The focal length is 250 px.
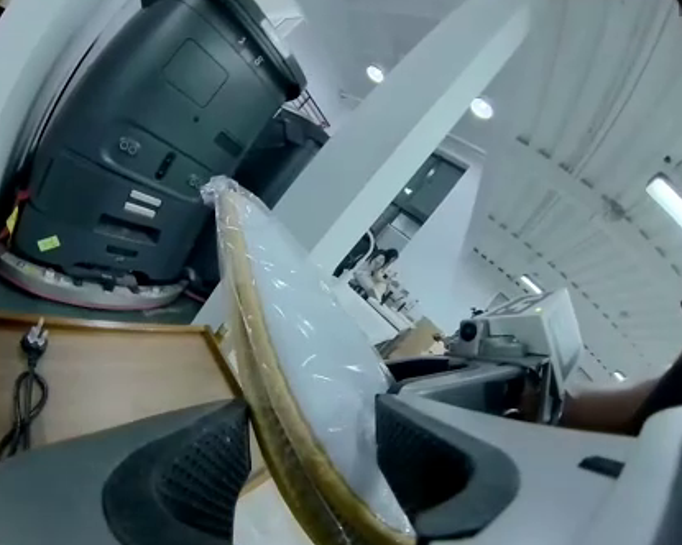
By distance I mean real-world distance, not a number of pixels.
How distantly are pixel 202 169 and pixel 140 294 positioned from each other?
0.485 metres

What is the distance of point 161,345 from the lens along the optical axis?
32.9 cm

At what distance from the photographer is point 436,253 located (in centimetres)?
576.9

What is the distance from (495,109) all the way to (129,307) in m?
2.823

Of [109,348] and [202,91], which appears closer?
[109,348]

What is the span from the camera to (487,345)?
182mm

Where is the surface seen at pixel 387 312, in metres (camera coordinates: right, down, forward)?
(0.446, 0.385, 2.362)

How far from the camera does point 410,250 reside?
6.016 m

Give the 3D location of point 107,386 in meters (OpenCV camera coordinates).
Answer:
(-0.287, 0.142, 0.212)

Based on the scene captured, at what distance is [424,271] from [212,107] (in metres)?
5.715

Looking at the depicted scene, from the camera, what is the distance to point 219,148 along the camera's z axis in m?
0.672

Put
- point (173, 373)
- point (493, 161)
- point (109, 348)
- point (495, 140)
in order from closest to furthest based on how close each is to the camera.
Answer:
point (109, 348)
point (173, 373)
point (495, 140)
point (493, 161)

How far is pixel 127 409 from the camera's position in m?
0.213

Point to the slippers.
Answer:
[303,363]

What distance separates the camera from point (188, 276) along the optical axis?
3.335 feet

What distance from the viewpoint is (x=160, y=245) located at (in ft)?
2.305

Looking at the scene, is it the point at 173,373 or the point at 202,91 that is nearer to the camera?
the point at 173,373

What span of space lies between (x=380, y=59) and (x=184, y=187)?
18.976 feet
